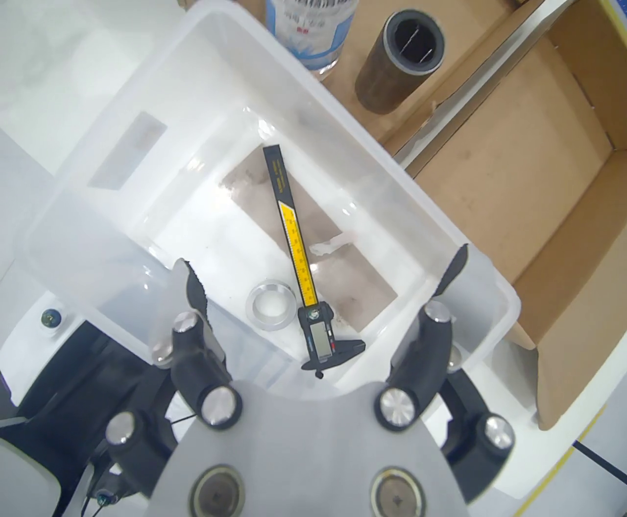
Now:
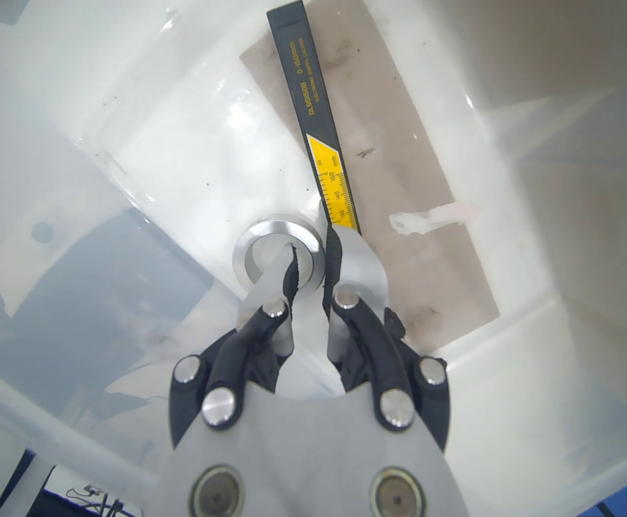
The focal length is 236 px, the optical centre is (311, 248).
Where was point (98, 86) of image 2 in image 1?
[144, 205]
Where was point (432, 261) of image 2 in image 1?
[341, 268]
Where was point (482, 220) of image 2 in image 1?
[362, 240]
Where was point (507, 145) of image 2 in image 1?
[361, 200]
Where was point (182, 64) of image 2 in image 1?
[189, 191]
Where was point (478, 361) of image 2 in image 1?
[398, 330]
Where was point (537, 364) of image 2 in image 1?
hidden
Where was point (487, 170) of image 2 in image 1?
[355, 214]
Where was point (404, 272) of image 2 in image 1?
[327, 278]
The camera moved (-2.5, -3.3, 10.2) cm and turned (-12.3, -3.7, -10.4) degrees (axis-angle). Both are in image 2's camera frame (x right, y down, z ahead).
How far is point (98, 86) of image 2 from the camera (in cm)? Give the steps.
Same point in image 1: (144, 205)
Lens distortion: too large to triangulate
Depth by eye ≈ 10.4 cm
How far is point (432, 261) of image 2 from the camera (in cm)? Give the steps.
Same point in image 1: (341, 268)
Lens distortion: small
With the camera's turn undone = (341, 268) rotated by (12.3, 3.7, 10.4) degrees = (357, 224)
Shift in x = 357 - 432 = -75 px
Pixels from centre = 357 - 311 = 46 px
Depth = (focal length * move right - pixels from centre * move ahead) / shift = (236 * (-2.5) - 46 * 10.2) / (-75) = (-590 - 469.2) / (-75) = -1059.2 / (-75) = 14.1 cm
